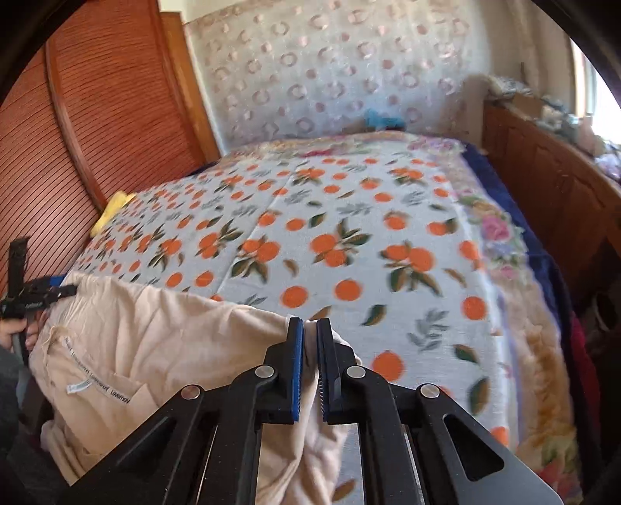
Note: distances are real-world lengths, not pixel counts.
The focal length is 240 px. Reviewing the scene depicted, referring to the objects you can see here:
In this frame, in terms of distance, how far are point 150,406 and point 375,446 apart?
0.15m

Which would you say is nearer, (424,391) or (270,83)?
(424,391)

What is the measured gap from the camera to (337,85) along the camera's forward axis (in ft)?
4.87

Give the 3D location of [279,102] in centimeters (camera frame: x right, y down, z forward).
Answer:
(-24.3, -136.1, 167.7)

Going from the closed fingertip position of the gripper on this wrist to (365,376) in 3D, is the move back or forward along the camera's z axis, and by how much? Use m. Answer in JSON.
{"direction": "back", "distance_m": 0.057}

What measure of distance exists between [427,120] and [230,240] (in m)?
1.92

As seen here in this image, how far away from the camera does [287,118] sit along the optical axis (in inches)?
69.63

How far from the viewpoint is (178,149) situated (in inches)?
41.74

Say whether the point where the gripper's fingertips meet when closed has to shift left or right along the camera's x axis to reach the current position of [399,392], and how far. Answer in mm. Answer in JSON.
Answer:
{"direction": "right", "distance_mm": 29}

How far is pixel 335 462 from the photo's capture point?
0.09 meters

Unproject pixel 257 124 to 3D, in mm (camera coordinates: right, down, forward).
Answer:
(-452, -1255, 1853)

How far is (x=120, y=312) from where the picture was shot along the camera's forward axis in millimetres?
175

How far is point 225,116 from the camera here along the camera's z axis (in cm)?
183.5

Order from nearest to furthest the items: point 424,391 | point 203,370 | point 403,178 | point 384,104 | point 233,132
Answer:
point 424,391
point 203,370
point 403,178
point 384,104
point 233,132

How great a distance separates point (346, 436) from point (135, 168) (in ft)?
3.96

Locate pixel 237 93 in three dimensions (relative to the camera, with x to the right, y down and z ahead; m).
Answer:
(-0.618, -1.510, 1.650)

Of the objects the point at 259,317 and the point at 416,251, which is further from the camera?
the point at 416,251

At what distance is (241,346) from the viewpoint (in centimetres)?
13.1

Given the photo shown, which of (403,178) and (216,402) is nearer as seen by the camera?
(216,402)

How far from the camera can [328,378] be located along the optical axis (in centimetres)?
7.5

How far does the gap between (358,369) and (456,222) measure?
7.23 inches

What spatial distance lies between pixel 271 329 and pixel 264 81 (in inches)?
84.14

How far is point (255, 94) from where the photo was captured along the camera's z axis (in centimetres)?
164.8

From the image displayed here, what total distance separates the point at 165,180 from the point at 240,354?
1.22 metres

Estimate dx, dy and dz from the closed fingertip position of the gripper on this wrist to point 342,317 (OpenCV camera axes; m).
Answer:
(0.022, -0.002, 0.025)

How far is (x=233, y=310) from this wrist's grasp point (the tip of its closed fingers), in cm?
5.2

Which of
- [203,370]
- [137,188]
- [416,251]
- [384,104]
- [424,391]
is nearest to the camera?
[424,391]
